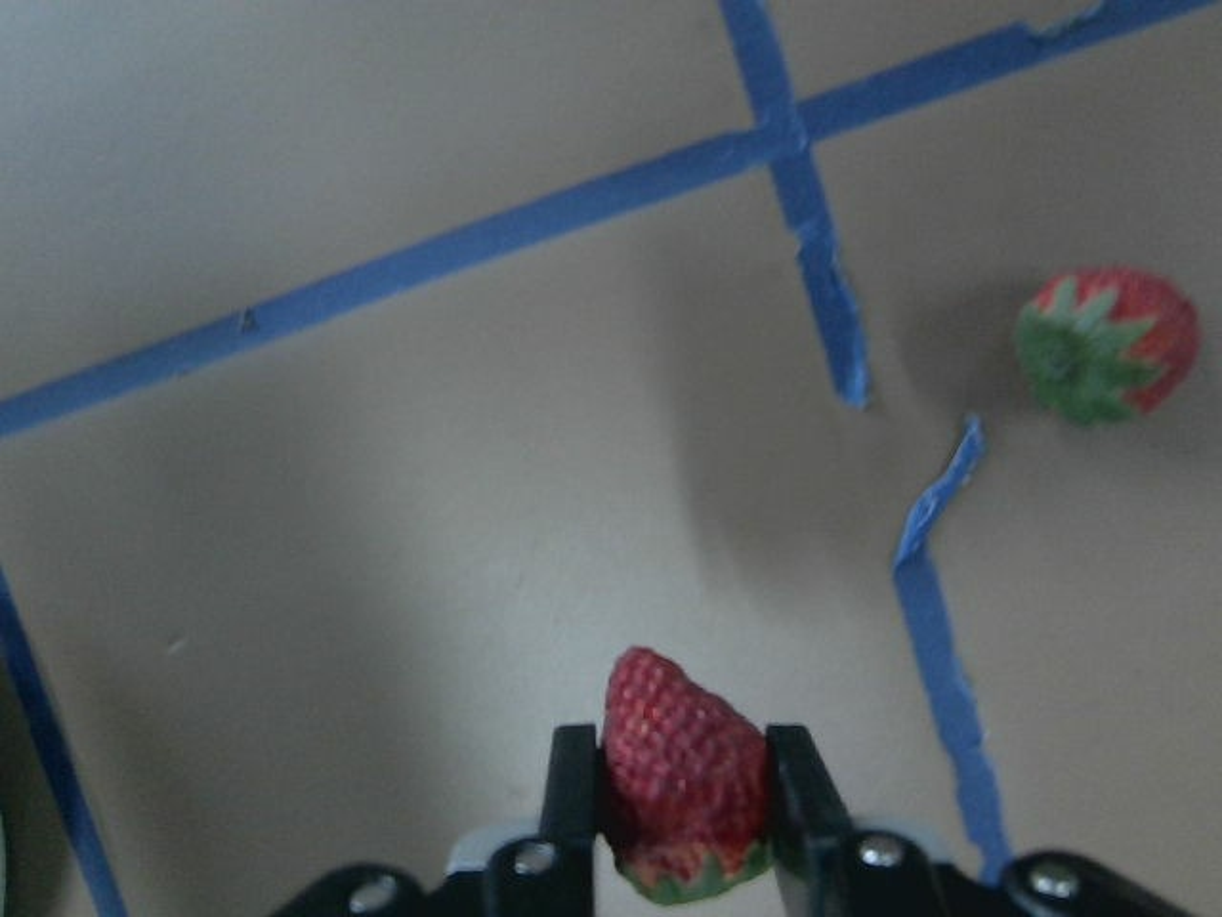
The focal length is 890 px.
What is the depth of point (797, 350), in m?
0.201
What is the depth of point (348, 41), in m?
0.211
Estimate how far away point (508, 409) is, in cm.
21.4
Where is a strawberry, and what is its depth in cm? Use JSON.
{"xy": [682, 767], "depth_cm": 14.1}
